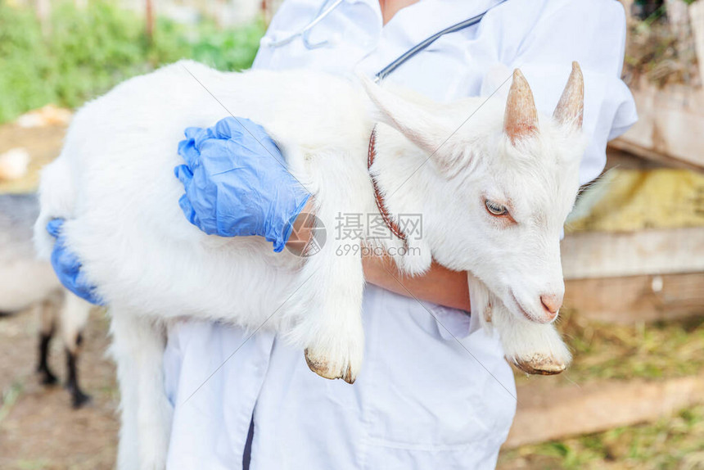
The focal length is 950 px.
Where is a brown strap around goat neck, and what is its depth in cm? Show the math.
Pixel: (378, 194)
Endpoints: (372, 129), (403, 241)
Size in the image = √((403 − 372)² + (241 − 129)²) = 116 px
Real size ≈ 10.5 cm
Distance from the camera = focal length × real size / size in the image = 950 × 10.5 / 116 = 86.0 cm
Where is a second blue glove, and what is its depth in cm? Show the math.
Pixel: (238, 183)
Endpoints: (186, 133), (291, 230)
Size in the image = √((291 − 186)² + (230 − 133)²) = 143 px
Real size ≈ 13.0 cm
Distance from the camera = focal length × real size / size in the image = 950 × 13.0 / 143 = 86.4 cm
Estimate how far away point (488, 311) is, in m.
0.896
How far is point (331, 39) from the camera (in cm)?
99.0
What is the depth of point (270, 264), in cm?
93.6
